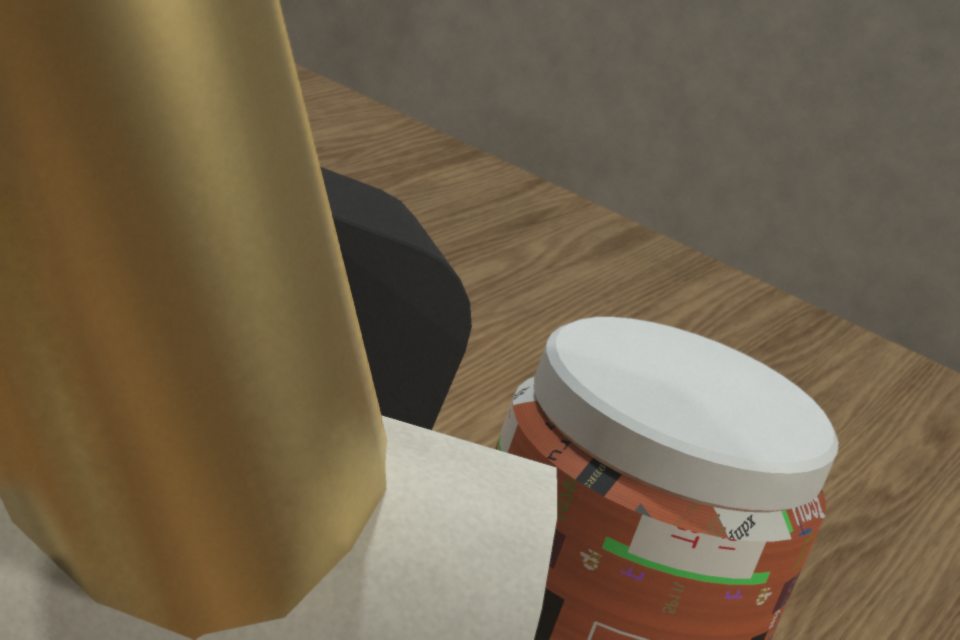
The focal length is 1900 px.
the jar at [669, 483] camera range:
47.3 centimetres
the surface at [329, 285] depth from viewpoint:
18.3 centimetres
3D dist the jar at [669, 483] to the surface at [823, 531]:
27.1 centimetres
